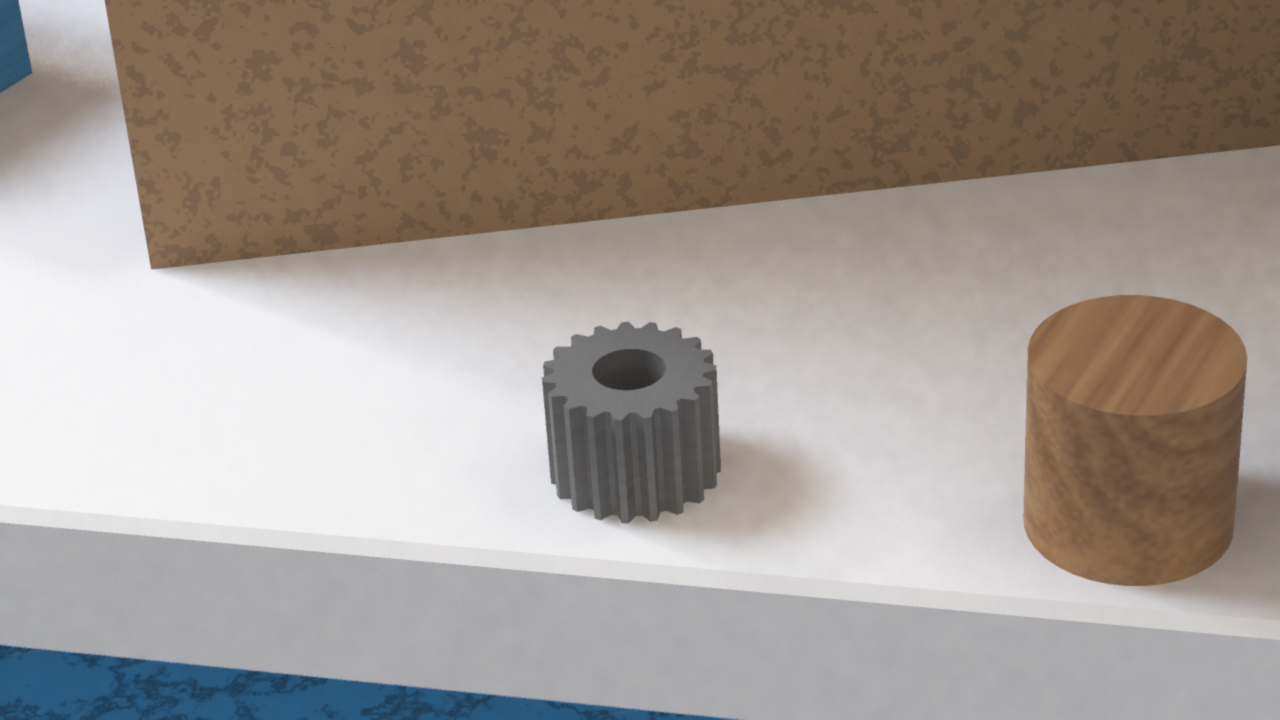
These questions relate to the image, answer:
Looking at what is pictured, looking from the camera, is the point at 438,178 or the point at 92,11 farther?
the point at 92,11

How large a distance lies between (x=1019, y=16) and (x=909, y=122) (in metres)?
0.03

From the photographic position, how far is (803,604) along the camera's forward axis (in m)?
0.44

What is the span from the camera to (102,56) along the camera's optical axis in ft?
1.97

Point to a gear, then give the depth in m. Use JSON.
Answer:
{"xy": [632, 421], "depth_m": 0.449}

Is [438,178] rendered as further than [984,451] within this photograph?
Yes

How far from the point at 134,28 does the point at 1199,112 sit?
0.639 feet

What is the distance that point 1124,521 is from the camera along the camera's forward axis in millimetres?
431

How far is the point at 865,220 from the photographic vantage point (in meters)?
0.53

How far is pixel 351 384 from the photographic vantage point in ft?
1.62

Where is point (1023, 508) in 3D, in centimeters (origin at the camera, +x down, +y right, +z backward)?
(2.3, 6.0, -45.2)

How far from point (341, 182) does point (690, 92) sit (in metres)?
0.07

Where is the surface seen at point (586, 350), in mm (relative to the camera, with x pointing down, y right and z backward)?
(-2, -9, -463)

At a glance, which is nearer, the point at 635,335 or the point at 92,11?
the point at 635,335

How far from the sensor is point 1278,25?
20.86 inches

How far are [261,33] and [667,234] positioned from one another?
8.2 centimetres

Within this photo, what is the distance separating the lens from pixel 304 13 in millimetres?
504

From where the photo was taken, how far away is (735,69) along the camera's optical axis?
1.709ft
